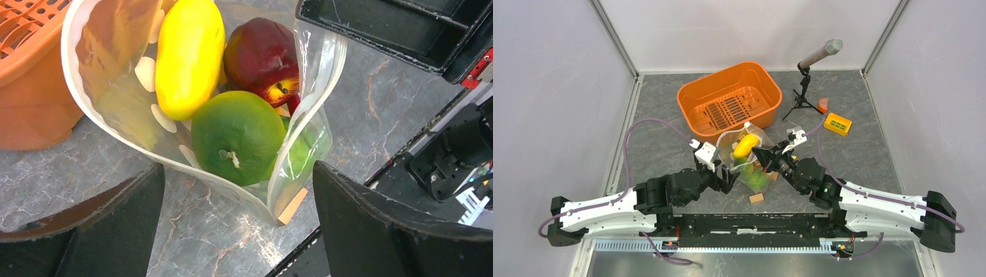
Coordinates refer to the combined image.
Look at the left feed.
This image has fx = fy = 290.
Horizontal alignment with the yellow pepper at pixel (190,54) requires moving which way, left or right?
left
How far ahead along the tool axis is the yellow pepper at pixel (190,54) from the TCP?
4.4 inches
